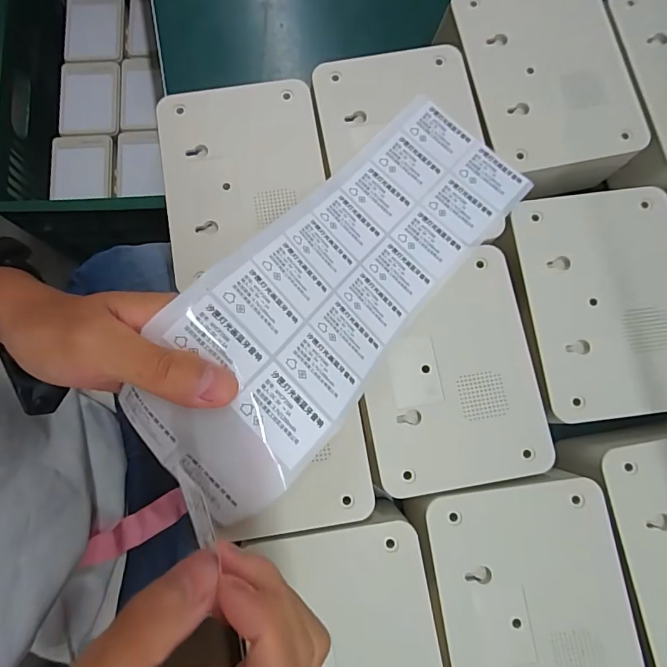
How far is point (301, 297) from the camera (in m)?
0.218
